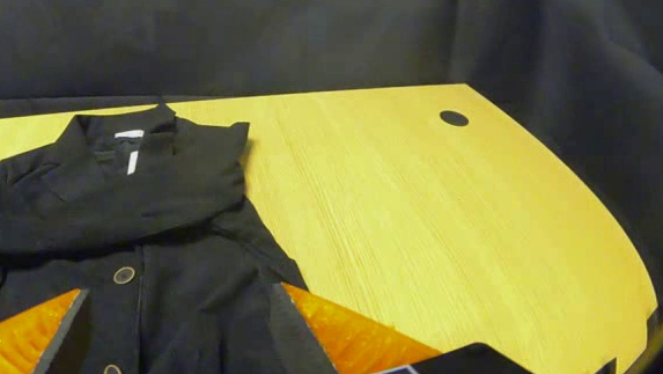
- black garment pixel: <144, 313>
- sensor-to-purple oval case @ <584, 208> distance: Purple oval case not found.
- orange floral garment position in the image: No orange floral garment visible.
